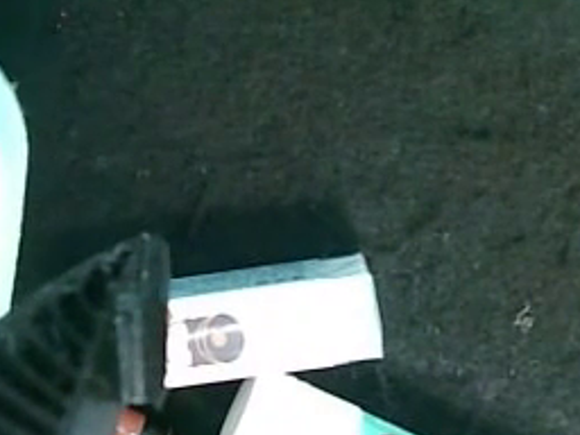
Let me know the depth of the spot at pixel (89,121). Roughly 19.5 centimeters.
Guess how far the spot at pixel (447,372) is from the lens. Looks like 20.6 centimeters.
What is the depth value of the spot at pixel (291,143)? The camera is 19.7 centimeters from the spot at pixel (291,143).
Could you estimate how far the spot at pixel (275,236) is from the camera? Maybe 20.0 centimeters.
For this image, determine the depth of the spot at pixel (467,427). 20.9 centimeters or so.
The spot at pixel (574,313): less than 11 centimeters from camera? no
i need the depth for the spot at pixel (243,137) It's roughly 19.6 centimeters from the lens.
